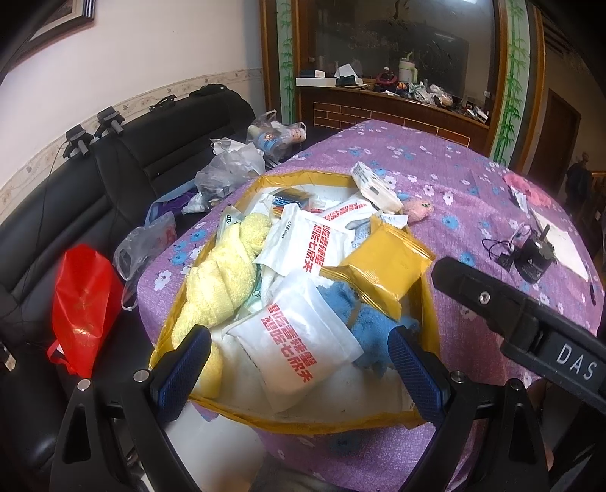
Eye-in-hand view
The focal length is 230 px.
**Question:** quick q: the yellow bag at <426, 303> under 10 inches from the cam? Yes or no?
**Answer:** Yes

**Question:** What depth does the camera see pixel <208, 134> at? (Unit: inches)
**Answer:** That's 41.7 inches.

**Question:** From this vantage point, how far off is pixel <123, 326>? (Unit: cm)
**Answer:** 51.2 centimetres.

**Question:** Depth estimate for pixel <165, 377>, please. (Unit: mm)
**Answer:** Somewhere near 66 millimetres.

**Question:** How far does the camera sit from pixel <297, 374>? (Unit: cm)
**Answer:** I'd say 13.6 centimetres.

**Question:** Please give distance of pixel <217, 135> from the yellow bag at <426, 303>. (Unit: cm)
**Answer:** Straight line: 131.1 centimetres.

